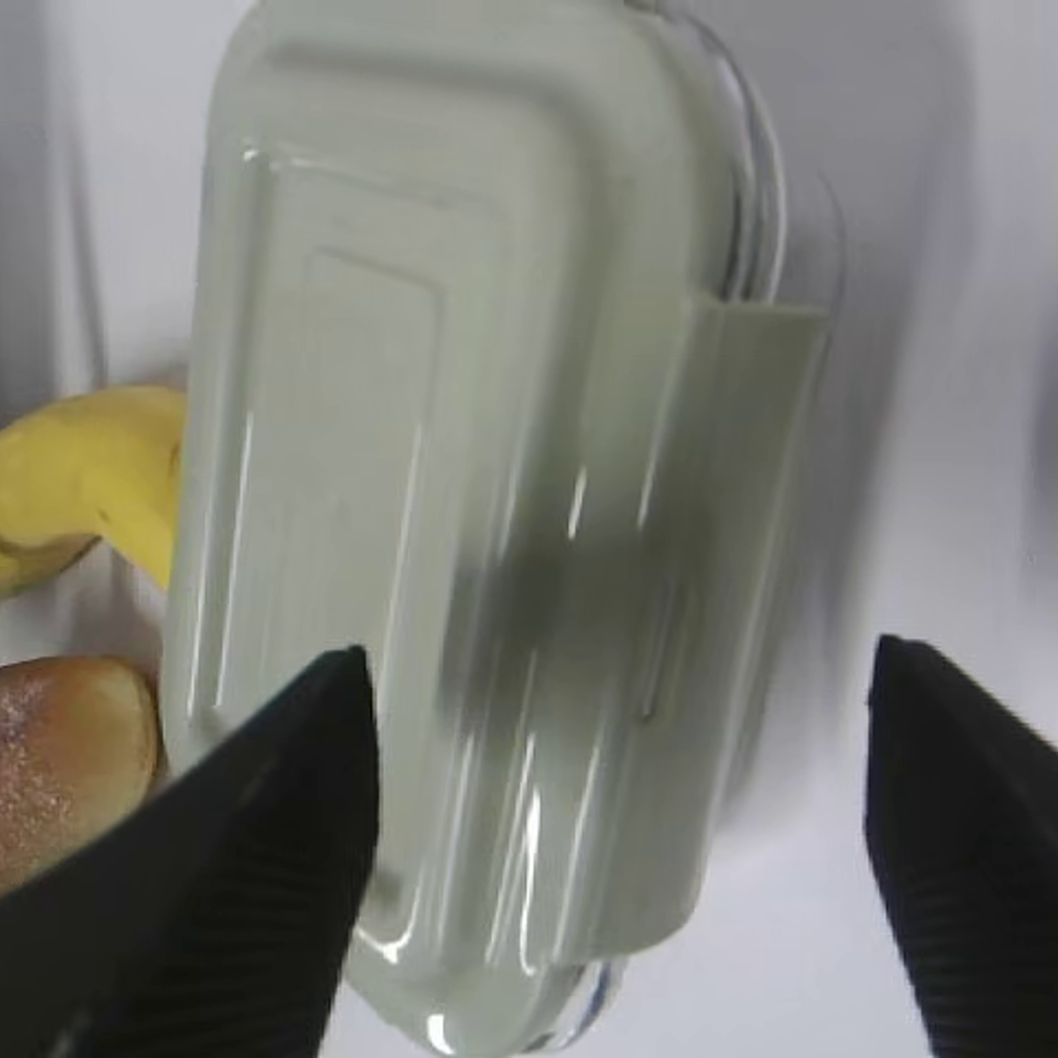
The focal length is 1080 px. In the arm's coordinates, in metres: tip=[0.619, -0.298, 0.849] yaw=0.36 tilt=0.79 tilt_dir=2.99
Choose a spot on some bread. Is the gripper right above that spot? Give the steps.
Bread: pixel (38, 750)
Spot straight below the gripper: (698, 689)
Gap right in the image ≈ -0.216 m
Gap up in the image ≈ -0.051 m
Image right, in the arm's axes = (cos(yaw), sin(yaw)) = (cos(0.36), sin(0.36)) = (0.936, 0.352)
Image up, in the arm's axes = (-sin(yaw), cos(yaw)) = (-0.352, 0.936)
Move = gap right × image right + gap up × image up = -0.216 × (0.936, 0.352) + (-0.051) × (-0.352, 0.936) = (-0.184, -0.124) m
Target = tip + move = (0.619, -0.298) + (-0.184, -0.124) = (0.435, -0.422) m
Distance to move = √((-0.184)² + (-0.124)²) = 0.222 m
Lined up (within 0.02 m)? 0.222 ≥ 0.02, so no
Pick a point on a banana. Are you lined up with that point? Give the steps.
Banana: pixel (82, 472)
Spot straight below the gripper: (698, 689)
Gap right in the image ≈ -0.181 m
Gap up in the image ≈ 0.021 m
Image right, in the arm's axes = (cos(yaw), sin(yaw)) = (cos(0.36), sin(0.36)) = (0.936, 0.352)
Image up, in the arm's axes = (-sin(yaw), cos(yaw)) = (-0.352, 0.936)
Move = gap right × image right + gap up × image up = -0.181 × (0.936, 0.352) + 0.021 × (-0.352, 0.936) = (-0.177, -0.044) m
Target = tip + move = (0.619, -0.298) + (-0.177, -0.044) = (0.442, -0.342) m
Distance to move = √((-0.177)² + (-0.044)²) = 0.182 m
Lined up (within 0.02 m)? 0.182 ≥ 0.02, so no
